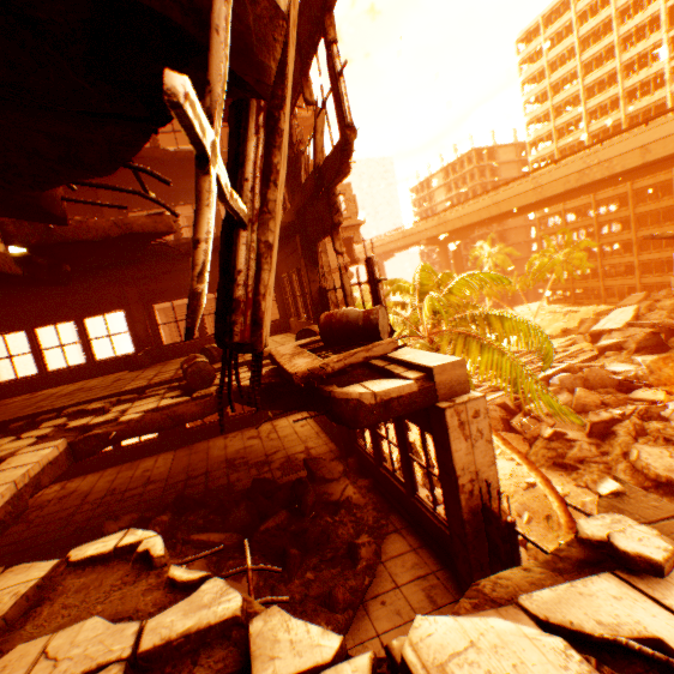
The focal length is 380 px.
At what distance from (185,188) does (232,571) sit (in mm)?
12447

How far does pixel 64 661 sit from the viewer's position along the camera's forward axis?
1.89m

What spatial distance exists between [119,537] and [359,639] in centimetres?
313

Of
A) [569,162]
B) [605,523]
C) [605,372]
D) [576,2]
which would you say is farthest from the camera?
[576,2]

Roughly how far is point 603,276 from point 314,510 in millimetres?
64527

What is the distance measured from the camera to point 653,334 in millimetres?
27295

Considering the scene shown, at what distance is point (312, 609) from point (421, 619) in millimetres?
4224

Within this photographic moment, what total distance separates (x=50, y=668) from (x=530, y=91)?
7813 cm

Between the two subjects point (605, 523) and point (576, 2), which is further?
point (576, 2)

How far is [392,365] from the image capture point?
18.2 feet

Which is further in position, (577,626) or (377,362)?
(377,362)

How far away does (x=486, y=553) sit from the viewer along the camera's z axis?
4.80 metres

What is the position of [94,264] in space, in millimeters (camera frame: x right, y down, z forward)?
(-4812, -1427, 7422)

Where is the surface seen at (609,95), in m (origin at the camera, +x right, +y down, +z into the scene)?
(34.52, -30.63, 51.13)

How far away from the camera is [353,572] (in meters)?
5.49

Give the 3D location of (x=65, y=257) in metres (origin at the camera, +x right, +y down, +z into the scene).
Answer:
(-4.55, -1.33, 6.26)

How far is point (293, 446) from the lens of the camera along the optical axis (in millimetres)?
11023

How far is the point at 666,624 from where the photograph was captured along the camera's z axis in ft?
5.16

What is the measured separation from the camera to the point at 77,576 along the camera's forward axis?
3.12 meters

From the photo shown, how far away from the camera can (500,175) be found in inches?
3017

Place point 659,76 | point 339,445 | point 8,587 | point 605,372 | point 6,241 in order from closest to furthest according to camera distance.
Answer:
point 8,587 → point 6,241 → point 339,445 → point 605,372 → point 659,76

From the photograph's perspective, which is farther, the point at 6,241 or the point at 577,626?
the point at 6,241

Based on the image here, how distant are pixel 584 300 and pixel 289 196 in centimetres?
6499
